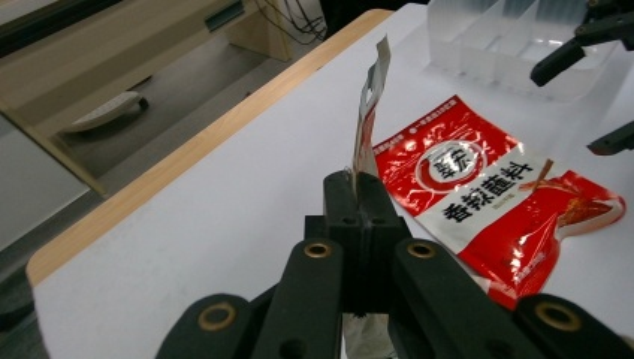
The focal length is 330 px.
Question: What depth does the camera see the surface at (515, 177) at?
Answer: 13.6 in.

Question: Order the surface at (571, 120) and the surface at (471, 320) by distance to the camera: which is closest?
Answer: The surface at (471, 320).

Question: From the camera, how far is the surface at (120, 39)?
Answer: 48.0 in.

